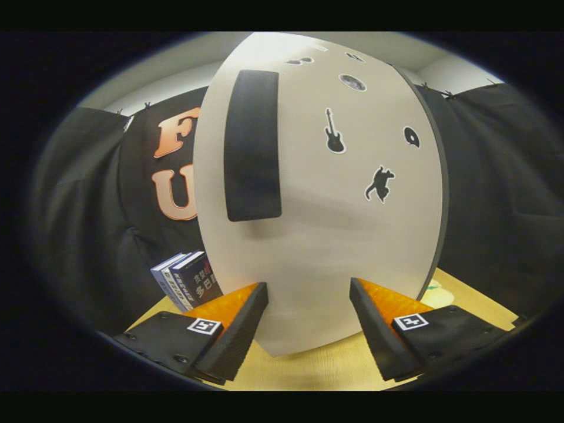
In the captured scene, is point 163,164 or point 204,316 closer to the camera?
point 204,316

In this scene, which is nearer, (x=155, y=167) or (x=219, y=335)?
(x=219, y=335)

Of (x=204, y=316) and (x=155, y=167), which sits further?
(x=155, y=167)

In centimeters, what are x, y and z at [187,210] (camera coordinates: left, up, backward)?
(42.8, 1.1, -79.8)

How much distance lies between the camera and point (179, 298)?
1.344 feet

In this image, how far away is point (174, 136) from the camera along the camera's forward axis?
77.5 cm

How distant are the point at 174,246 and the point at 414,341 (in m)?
0.99

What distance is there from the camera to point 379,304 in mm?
95

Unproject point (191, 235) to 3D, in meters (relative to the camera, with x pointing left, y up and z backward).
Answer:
(0.419, -0.123, -0.815)

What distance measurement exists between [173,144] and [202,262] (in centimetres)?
68.8

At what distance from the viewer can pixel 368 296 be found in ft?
0.35

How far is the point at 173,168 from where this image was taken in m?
0.78

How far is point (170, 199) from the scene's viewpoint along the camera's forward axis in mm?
800

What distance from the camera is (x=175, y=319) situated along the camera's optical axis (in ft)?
0.24

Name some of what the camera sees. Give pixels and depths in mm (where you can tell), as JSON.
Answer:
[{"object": "smooth white cabinet door", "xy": [308, 176]}, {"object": "small square black-and-white marker", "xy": [203, 325], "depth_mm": 72}, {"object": "guitar sticker", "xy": [333, 137]}, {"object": "small white cabinet", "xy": [325, 235]}, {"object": "pale wooden tabletop", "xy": [331, 367]}, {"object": "leaping animal sticker", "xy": [380, 184]}]

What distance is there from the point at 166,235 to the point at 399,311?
99.5 cm

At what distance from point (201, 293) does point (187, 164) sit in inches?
24.72

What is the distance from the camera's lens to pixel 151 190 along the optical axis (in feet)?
2.65
